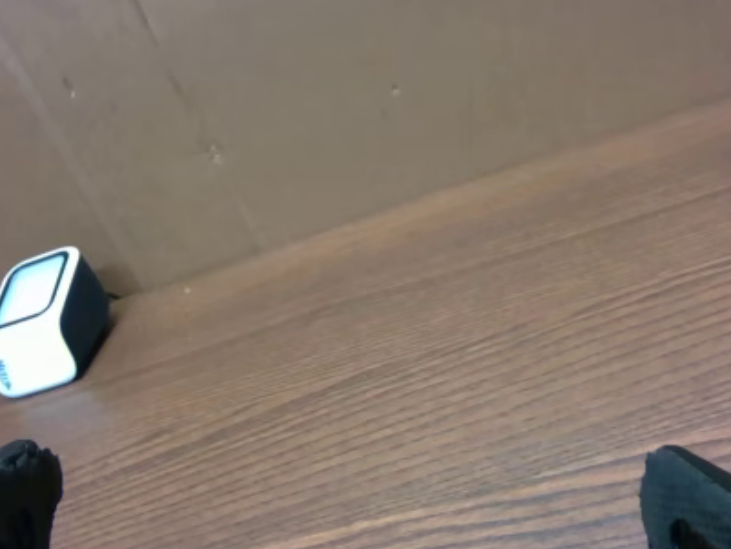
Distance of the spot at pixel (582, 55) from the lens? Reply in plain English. In this image, the depth of the spot at pixel (582, 55) is roughly 54.9 centimeters.
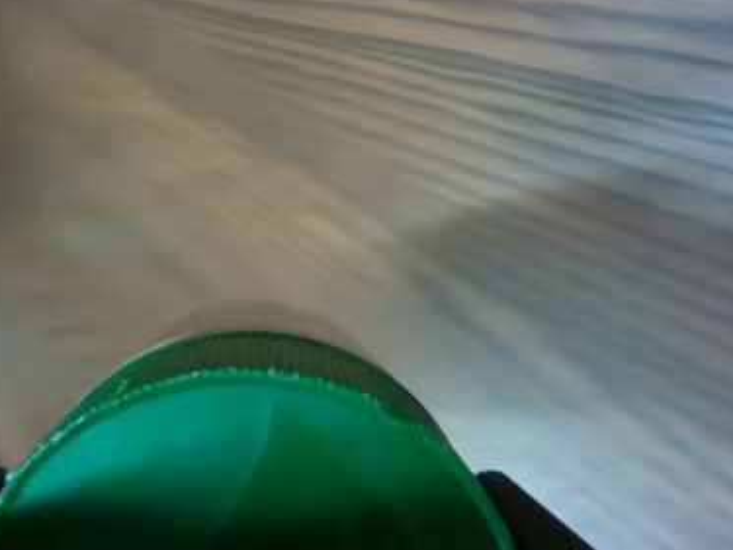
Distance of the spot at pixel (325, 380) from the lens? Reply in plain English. In this image, the depth of the spot at pixel (325, 380) is roughly 7.1 centimeters.
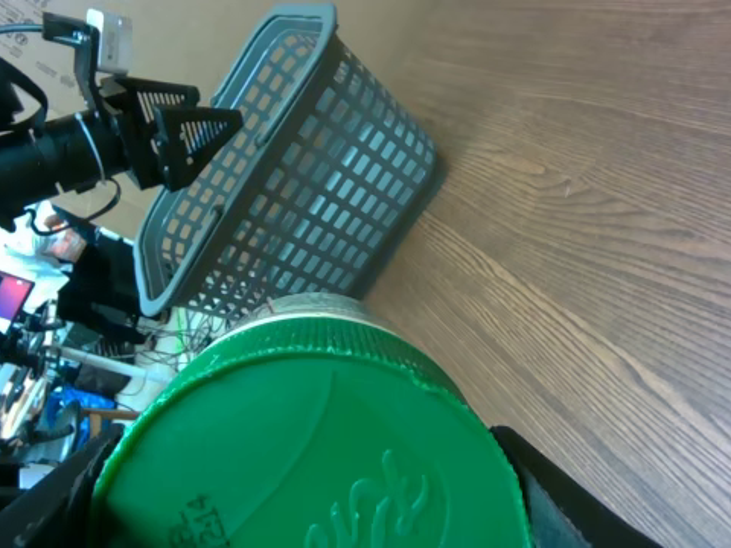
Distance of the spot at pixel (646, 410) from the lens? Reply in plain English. In this image, the depth of the spot at pixel (646, 410) is roughly 43.1 centimeters.
